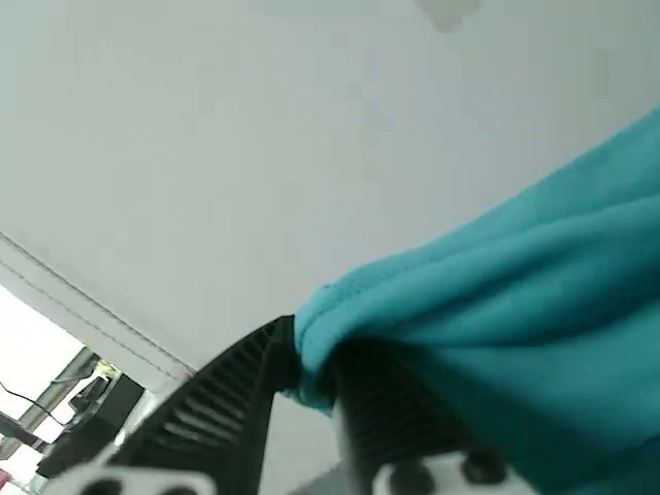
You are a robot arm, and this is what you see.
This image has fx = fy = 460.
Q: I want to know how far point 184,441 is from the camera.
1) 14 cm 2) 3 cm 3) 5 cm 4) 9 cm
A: 4
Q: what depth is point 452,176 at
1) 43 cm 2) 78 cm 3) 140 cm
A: 1
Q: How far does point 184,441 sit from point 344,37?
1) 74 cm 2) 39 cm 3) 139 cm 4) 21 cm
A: 2
